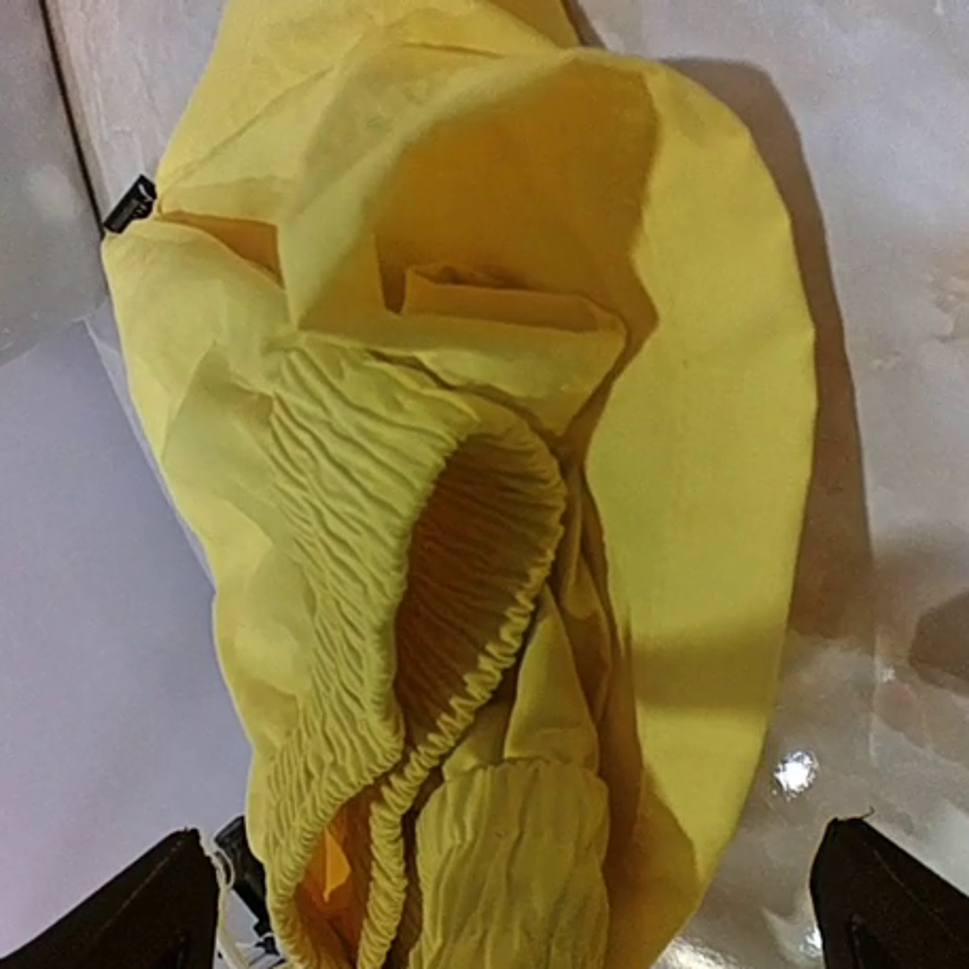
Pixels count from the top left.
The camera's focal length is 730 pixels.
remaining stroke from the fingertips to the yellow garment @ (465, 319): 4.6 centimetres
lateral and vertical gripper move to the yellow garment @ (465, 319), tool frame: left by 0.7 centimetres and up by 6.8 centimetres
